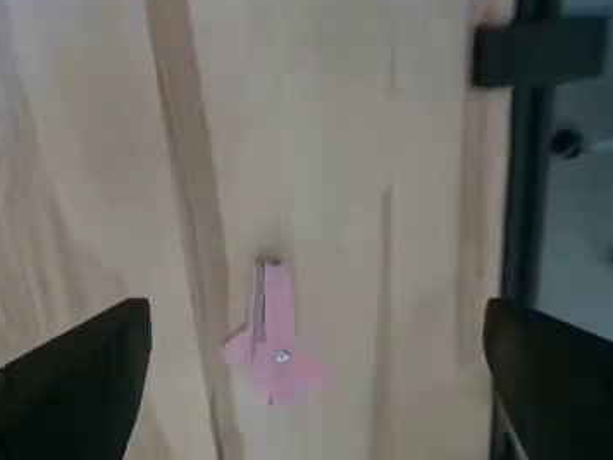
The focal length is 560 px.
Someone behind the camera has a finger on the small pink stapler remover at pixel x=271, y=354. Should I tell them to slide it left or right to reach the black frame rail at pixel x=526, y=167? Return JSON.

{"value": "right"}

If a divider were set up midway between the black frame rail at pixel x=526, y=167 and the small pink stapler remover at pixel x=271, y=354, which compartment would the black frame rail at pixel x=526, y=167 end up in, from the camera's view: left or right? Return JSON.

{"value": "right"}

